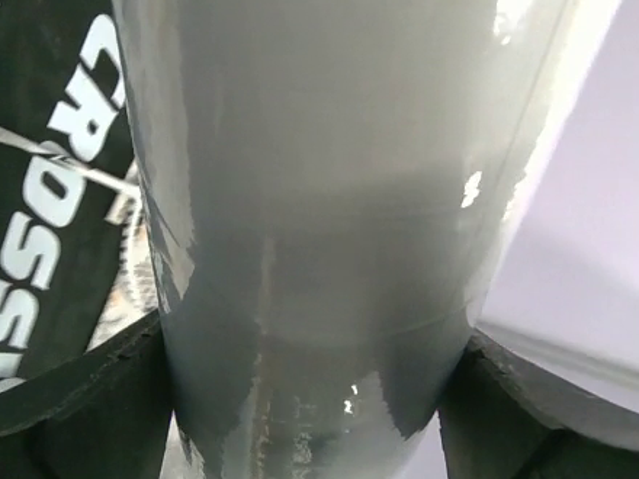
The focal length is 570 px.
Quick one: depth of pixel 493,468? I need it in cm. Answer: 10.3 cm.
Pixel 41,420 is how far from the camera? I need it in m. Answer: Around 0.077 m.
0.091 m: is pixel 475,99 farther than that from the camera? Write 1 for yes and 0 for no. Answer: 0
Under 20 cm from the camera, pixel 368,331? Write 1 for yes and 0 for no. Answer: 1
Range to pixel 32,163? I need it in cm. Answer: I'd estimate 33.4 cm.
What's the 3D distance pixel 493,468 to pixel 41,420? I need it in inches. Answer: The distance is about 3.0 in.
